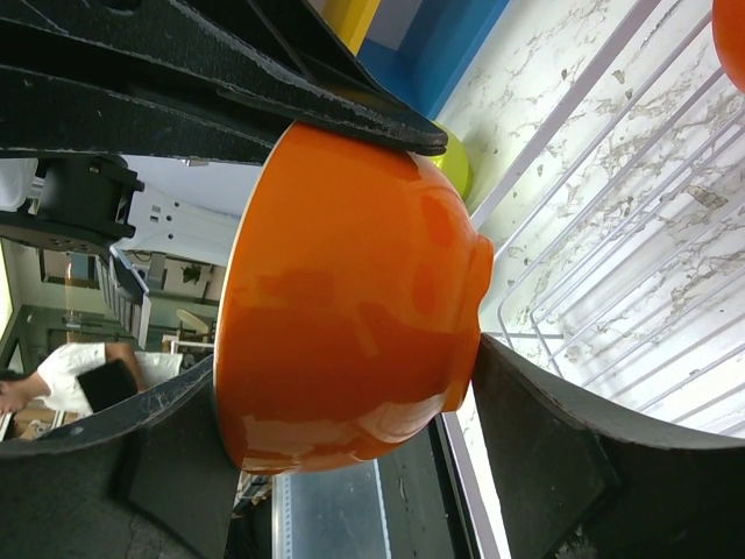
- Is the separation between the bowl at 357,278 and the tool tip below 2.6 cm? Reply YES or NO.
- NO
